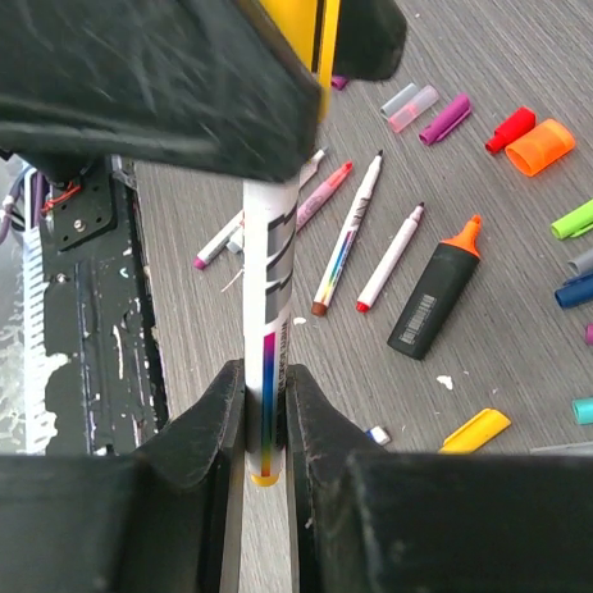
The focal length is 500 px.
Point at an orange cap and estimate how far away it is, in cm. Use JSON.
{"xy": [550, 141], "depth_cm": 31.1}
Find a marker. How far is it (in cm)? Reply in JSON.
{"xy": [406, 231], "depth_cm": 33.7}
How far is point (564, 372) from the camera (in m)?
0.275
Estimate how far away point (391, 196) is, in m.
0.360
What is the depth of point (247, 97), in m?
0.064
